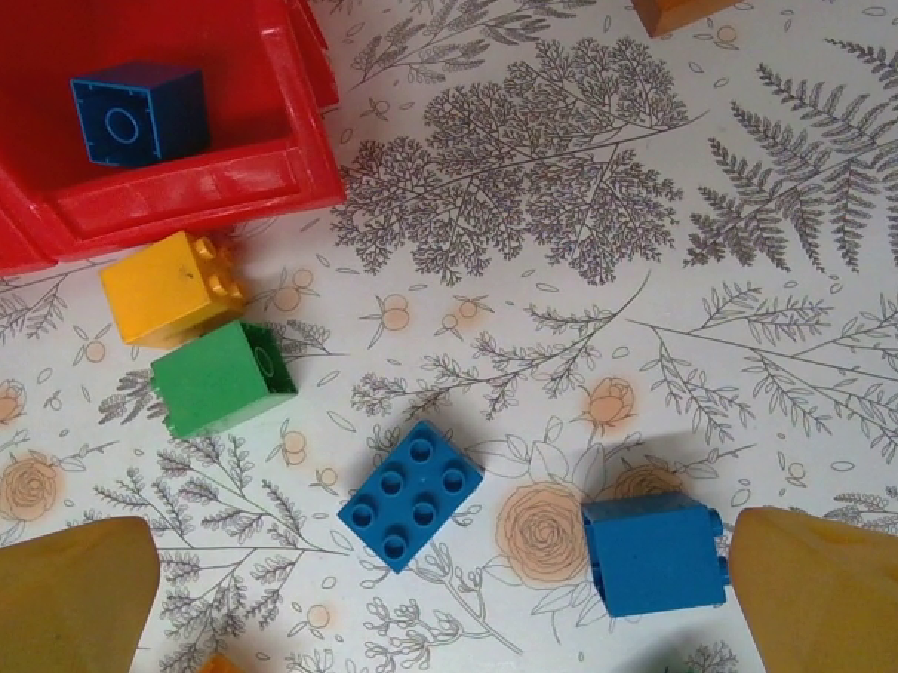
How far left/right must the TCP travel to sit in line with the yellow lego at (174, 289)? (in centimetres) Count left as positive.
10.0

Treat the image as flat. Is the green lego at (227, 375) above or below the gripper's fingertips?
above

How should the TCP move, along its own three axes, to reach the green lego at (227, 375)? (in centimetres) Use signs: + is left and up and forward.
(7.8, -3.6, 11.6)

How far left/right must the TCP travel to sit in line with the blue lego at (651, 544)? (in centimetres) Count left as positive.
-7.1

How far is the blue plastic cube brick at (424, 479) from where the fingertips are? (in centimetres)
12.2

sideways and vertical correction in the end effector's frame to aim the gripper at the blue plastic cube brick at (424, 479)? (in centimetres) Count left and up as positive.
(0.5, -7.1)

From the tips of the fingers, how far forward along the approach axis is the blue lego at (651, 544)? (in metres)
0.072

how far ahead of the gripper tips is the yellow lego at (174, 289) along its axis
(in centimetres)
13.5

